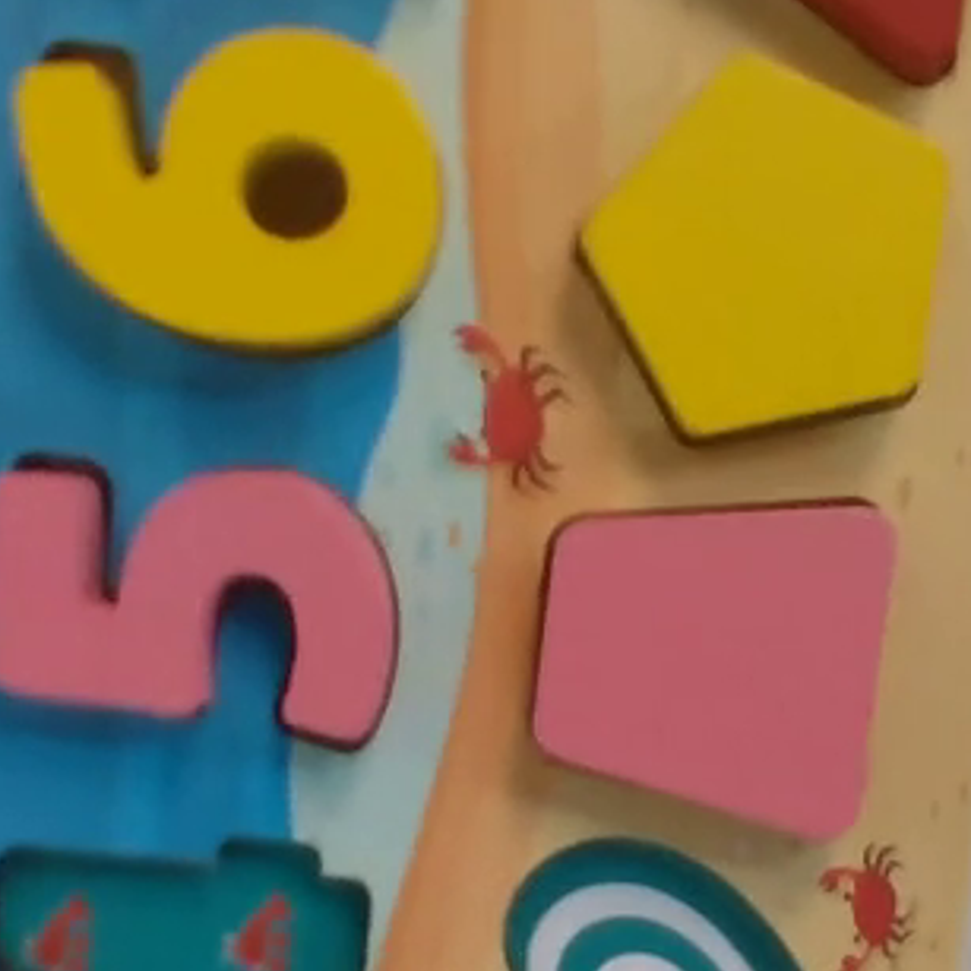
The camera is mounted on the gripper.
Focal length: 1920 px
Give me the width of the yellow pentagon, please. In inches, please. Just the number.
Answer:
1.3
